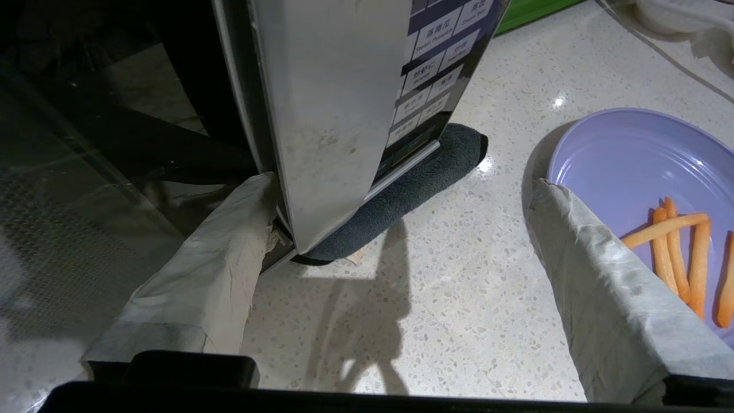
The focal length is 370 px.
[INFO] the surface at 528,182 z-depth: 29 cm
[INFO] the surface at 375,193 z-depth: 24 cm
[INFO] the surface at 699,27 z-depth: 36 cm
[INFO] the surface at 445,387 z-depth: 23 cm
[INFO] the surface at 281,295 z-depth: 23 cm
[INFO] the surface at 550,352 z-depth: 24 cm
